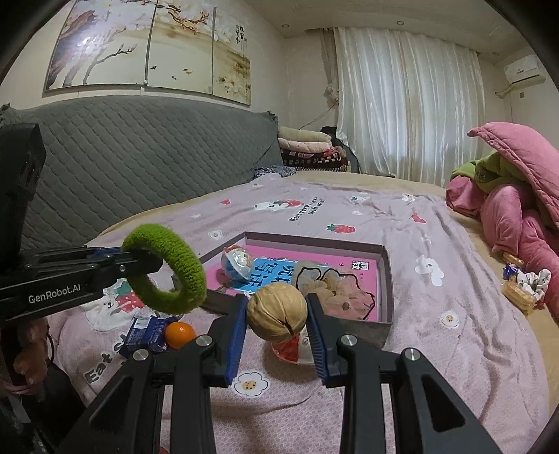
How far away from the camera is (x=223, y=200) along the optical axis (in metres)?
0.82

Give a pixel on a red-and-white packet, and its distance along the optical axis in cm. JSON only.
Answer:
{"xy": [293, 349], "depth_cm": 17.2}

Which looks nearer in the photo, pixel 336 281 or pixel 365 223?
pixel 336 281

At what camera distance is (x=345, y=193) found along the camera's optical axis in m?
0.84

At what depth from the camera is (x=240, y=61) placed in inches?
56.59

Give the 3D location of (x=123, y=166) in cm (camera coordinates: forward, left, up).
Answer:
(64.3, 60.8, 30.6)

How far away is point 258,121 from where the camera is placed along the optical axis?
1.59 metres

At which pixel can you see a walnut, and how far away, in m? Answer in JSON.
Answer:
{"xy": [278, 311], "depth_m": 0.100}

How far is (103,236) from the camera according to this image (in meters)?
0.51

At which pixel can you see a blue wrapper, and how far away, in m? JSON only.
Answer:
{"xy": [147, 332], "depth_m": 0.205}

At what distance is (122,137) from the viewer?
61.6 cm

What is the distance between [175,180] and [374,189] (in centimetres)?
92.4

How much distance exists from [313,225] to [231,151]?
0.97 metres

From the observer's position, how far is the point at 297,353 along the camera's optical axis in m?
0.17

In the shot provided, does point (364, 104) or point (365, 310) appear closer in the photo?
point (365, 310)

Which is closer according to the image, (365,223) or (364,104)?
(365,223)

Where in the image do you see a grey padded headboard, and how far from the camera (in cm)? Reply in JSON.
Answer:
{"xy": [140, 168], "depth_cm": 72.0}

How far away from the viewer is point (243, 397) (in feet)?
0.53

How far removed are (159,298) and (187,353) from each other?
0.10m

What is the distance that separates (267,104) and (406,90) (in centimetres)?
180.3

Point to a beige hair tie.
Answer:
(534, 283)

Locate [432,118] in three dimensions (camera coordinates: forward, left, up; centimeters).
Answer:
(181.6, -194.8, 159.0)

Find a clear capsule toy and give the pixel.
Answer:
(238, 264)
